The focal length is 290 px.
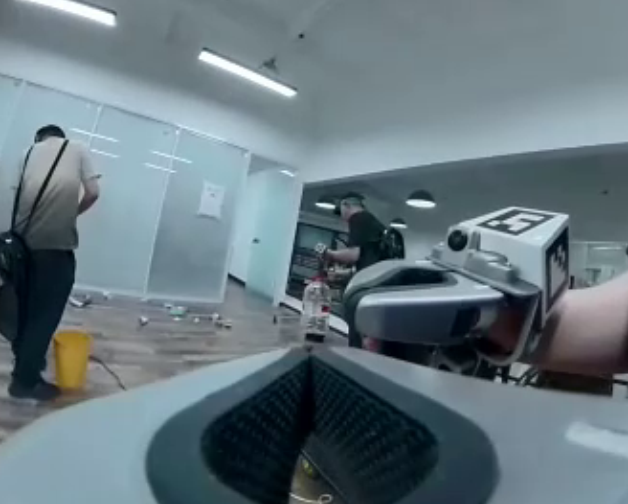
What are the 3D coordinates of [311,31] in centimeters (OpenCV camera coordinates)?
(-1.5, -277.1, 302.1)

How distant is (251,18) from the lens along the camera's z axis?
285.7 cm

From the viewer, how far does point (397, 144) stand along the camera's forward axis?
344.2cm

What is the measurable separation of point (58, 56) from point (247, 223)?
171.24 inches

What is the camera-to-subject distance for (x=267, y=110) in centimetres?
435.4

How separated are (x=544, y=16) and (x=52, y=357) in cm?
512.7

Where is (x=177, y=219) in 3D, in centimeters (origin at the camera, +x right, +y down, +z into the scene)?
(-192.4, -42.5, 379.7)

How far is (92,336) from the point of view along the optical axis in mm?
2104

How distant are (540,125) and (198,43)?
14.210 ft

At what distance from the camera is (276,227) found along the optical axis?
5.003 m

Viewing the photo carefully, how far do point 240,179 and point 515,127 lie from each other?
12.072ft

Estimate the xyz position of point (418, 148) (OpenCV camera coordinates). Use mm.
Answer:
(1248, -1199, 3176)

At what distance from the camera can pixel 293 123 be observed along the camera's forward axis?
468.2 cm

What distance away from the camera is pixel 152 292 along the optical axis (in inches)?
145.90

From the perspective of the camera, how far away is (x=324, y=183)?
15.168 feet

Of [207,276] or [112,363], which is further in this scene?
[207,276]

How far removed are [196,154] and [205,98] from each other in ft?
2.885

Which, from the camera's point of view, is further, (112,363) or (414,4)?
(414,4)

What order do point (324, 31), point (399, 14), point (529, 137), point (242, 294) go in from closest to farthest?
1. point (529, 137)
2. point (399, 14)
3. point (324, 31)
4. point (242, 294)

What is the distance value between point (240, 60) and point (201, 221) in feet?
8.234

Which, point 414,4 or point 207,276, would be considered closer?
point 414,4

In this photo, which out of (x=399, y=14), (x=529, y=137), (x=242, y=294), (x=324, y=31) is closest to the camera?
(x=529, y=137)

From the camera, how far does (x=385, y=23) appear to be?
273.1cm
